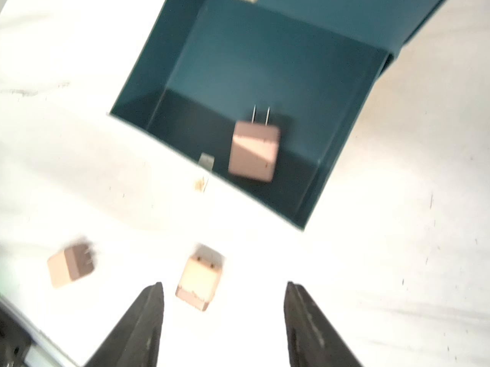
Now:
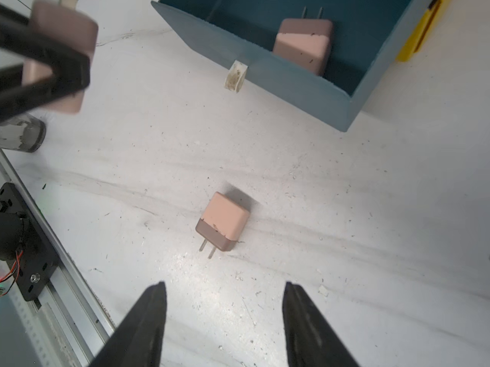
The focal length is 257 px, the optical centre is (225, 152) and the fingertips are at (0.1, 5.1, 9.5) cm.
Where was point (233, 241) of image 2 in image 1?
[209, 301]
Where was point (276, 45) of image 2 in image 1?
[232, 149]
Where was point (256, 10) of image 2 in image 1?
[206, 93]
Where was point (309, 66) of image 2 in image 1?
[264, 171]
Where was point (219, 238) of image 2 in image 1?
[198, 302]
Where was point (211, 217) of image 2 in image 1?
[189, 284]
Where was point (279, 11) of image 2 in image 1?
[230, 100]
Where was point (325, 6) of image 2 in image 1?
[272, 103]
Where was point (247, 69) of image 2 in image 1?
[209, 177]
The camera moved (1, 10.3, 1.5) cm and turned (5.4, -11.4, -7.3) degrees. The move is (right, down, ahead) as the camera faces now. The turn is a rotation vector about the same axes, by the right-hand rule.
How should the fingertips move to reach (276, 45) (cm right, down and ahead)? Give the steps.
Match in image 1: (232, 149)
Lens distortion: small
Corrected for the turn = (232, 149) rotated by (-5.4, 11.4, 7.3) degrees = (283, 178)
Disparity in y = 178 - 45 = 133 px
Pixels from centre = 178 - 152 = 26 px
Depth = (focal length · move down - pixels from centre · move ahead) / disparity = (257 · 10.3 - 26 · 1.5) / 133 = (2647.1 - 39) / 133 = 2608.1 / 133 = 19.6 cm
Right of the camera ≈ 3.9 cm
Down from the camera ≈ -7.6 cm
Offset = (right, down, depth) - fingertips = (3.9, -7.6, 19.6) - (0.1, 5.1, 9.5) = (3.8, -12.7, 10.1) cm
Between the fingers? no
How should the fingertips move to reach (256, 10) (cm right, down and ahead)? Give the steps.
Match in image 1: (206, 93)
Lens distortion: small
Corrected for the turn = (206, 93) rotated by (-5.4, 11.4, 7.3) degrees = (263, 119)
Disparity in y = 119 - 10 = 109 px
Pixels from centre = 119 - 152 = -33 px
Depth = (focal length · move down - pixels from centre · move ahead) / disparity = (257 · 10.3 - (-33) · 1.5) / 109 = (2647.1 - (-49.5)) / 109 = 2696.6 / 109 = 24.7 cm
Right of the camera ≈ 3.0 cm
Down from the camera ≈ -12.7 cm
Offset = (right, down, depth) - fingertips = (3.0, -12.7, 24.7) - (0.1, 5.1, 9.5) = (2.9, -17.8, 15.2) cm
Between the fingers? no
